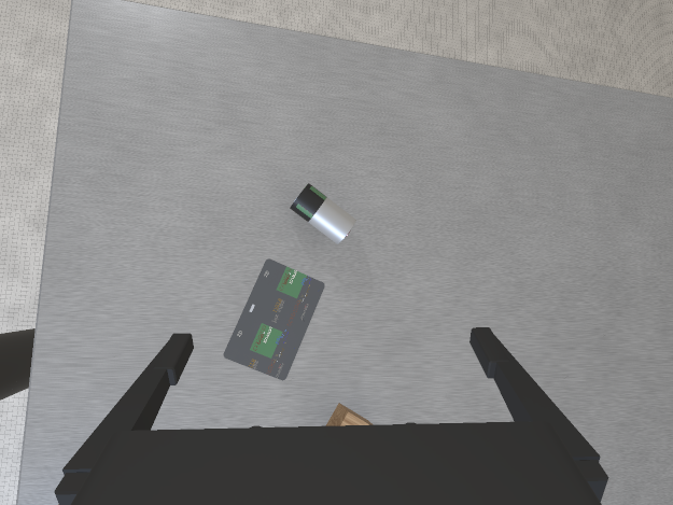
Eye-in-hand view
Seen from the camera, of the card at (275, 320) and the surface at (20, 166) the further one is the surface at (20, 166).
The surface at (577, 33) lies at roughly 144 cm from the camera.
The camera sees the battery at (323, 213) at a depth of 35 cm.
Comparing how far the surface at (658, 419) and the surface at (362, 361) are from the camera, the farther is the surface at (658, 419).
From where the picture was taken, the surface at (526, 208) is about 42 cm away.
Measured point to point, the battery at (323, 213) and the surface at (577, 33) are 153 cm apart.
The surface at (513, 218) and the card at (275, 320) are 24 cm apart.
